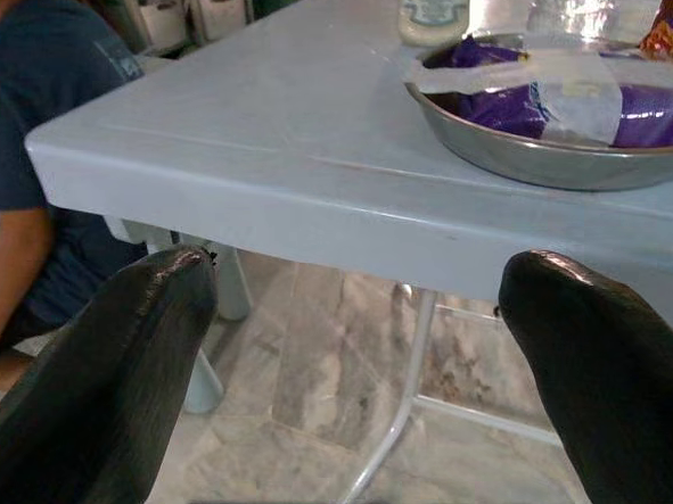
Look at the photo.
Between the point at (x=527, y=447) and the point at (x=442, y=237), the one closer to the camera is the point at (x=442, y=237).
Seen from the camera, of the point at (x=321, y=414) and the bowl at (x=546, y=159) the further one is the point at (x=321, y=414).
In the comparison between the point at (x=544, y=23) and the point at (x=161, y=441), the closer to the camera is the point at (x=161, y=441).
The distance separating the bowl at (x=546, y=159) and the point at (x=544, y=23) is roughly 0.21 m.
